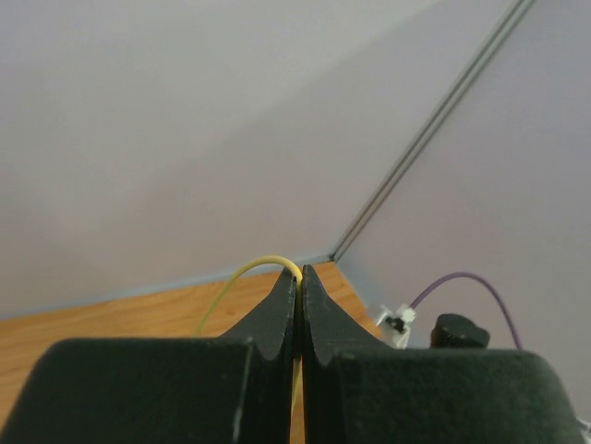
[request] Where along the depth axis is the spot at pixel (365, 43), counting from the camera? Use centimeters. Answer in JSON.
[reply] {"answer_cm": 59.2}
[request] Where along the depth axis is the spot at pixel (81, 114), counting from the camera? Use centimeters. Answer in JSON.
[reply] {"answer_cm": 42.7}
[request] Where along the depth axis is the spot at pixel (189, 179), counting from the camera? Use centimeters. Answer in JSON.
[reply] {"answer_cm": 59.9}
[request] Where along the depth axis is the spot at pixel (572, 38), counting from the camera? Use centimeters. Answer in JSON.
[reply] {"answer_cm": 68.6}
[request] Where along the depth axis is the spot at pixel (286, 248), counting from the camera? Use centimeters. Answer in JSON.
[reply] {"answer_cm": 96.0}
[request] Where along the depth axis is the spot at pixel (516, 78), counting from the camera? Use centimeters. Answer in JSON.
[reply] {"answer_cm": 75.8}
